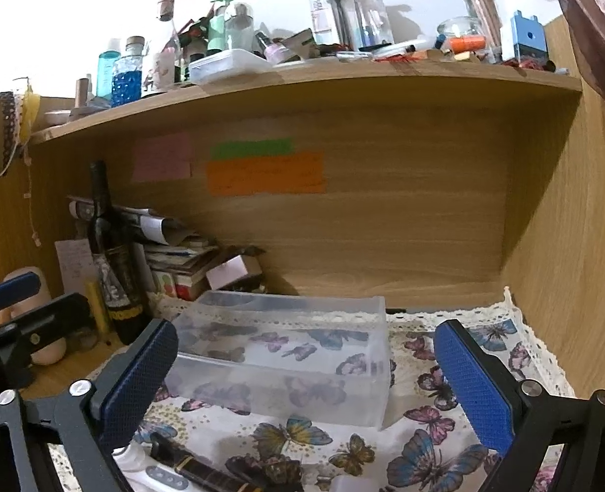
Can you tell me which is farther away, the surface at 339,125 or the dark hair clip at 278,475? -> surface at 339,125
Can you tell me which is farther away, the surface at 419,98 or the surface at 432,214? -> surface at 432,214
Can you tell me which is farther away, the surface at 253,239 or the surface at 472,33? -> surface at 253,239
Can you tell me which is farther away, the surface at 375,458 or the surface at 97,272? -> surface at 97,272
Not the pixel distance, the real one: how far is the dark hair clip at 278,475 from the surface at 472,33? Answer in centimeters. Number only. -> 53.1
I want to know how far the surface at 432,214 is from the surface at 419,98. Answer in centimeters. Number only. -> 19.7
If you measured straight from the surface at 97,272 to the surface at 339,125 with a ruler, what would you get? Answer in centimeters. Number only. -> 43.9
